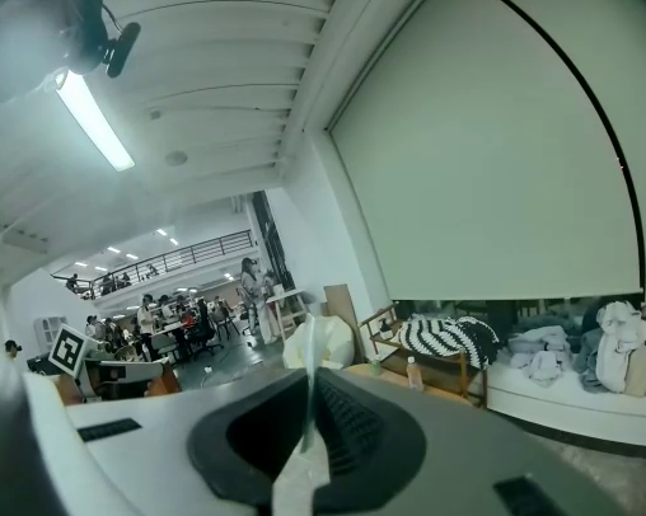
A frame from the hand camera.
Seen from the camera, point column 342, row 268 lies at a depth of 201cm.
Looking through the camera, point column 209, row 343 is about 372cm away.
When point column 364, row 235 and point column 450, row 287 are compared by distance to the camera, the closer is point column 450, row 287.
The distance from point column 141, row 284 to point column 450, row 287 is 642cm.
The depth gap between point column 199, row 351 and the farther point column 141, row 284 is 73cm.
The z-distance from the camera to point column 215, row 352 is 324cm.
